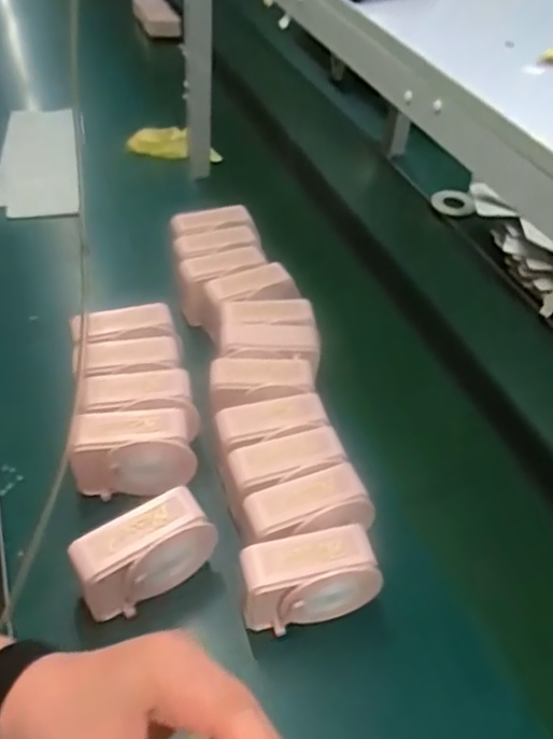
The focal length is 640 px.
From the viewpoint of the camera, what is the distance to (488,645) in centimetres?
67.7

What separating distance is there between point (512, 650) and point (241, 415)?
1.232 ft

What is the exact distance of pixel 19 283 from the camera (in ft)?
3.79

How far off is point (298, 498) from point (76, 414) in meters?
0.26

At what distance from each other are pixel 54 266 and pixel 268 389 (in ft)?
1.94

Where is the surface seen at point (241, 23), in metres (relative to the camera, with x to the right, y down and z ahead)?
(-0.075, -0.737, 1.340)

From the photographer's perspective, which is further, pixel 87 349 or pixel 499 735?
pixel 87 349

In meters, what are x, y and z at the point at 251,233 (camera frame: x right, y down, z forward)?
(-0.038, -0.204, 0.955)

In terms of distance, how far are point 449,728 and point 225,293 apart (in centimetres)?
55.8

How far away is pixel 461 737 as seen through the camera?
25.71 inches

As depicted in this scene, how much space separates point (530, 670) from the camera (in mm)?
662

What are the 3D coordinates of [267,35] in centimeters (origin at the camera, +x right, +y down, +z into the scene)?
(-2.0, -73.1, 137.4)

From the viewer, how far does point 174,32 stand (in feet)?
4.90

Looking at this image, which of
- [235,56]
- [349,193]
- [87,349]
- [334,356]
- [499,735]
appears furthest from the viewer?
[334,356]

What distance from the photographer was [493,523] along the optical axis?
2.302 ft

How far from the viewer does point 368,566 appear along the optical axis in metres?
0.61

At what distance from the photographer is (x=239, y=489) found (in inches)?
25.98

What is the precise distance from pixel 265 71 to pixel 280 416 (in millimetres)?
1017

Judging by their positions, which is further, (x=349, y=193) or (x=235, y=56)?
(x=349, y=193)

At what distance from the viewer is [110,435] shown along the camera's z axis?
2.254 ft

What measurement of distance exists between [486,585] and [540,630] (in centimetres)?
6.7

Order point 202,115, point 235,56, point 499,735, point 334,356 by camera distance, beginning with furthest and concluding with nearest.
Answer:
point 334,356, point 235,56, point 202,115, point 499,735

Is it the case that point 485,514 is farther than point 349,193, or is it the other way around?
point 349,193
